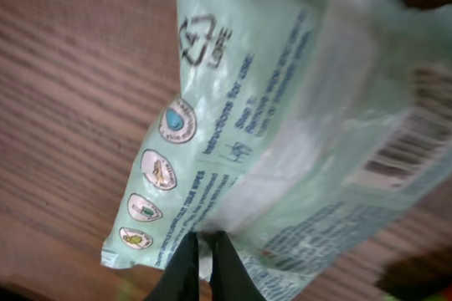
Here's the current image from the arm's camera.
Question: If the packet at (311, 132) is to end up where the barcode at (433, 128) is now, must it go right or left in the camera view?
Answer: right

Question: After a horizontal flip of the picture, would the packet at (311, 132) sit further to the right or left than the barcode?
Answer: right

